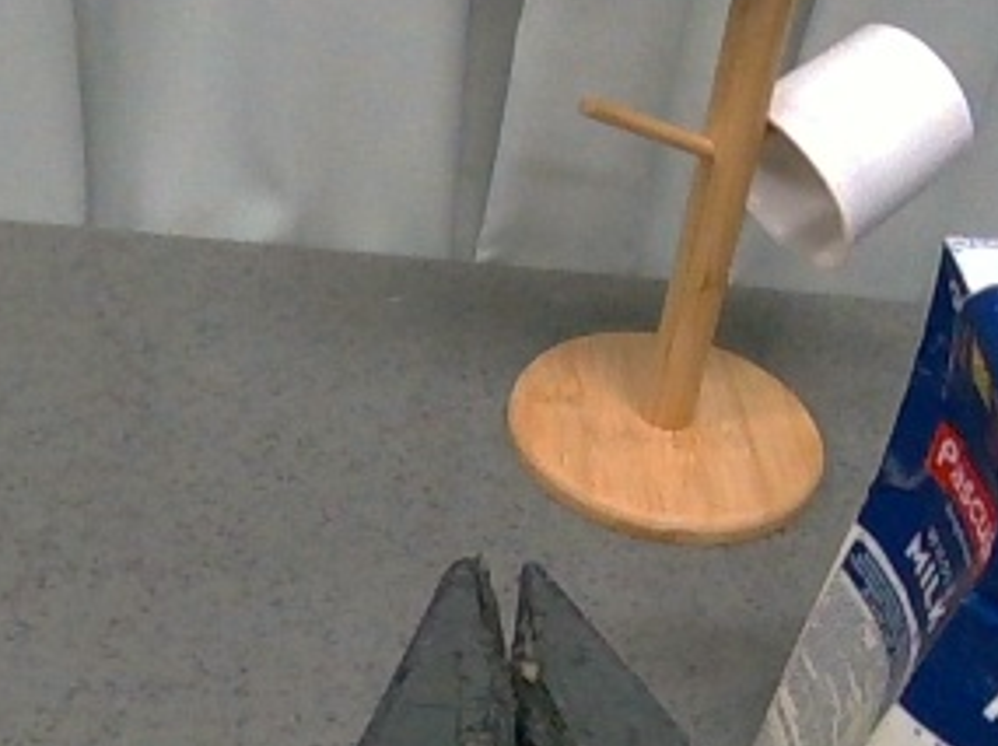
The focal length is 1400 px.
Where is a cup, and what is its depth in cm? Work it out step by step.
Location: (866, 117)
Edge pixels: (790, 75), (906, 202)
Apparent size = √((906 − 790)² + (202 − 75)²) = 172 px
Real size ≈ 6.3 cm
Depth = focal length × real size / apparent size = 1400 × 6.3 / 172 = 51.3 cm
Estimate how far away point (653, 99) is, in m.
0.636
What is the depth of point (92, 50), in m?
0.670
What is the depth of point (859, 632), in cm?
38.4
